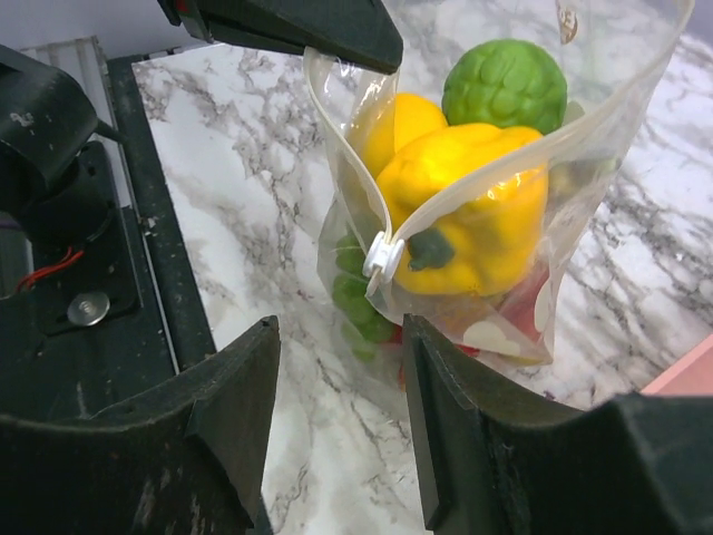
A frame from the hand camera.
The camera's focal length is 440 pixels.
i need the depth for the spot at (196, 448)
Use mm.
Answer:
74 mm
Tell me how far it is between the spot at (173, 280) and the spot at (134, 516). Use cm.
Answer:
32.4 cm
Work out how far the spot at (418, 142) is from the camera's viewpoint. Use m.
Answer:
0.182 m
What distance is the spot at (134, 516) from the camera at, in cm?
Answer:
5.9 cm
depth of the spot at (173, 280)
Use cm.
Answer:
35.8 cm
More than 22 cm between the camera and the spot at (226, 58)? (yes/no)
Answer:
yes
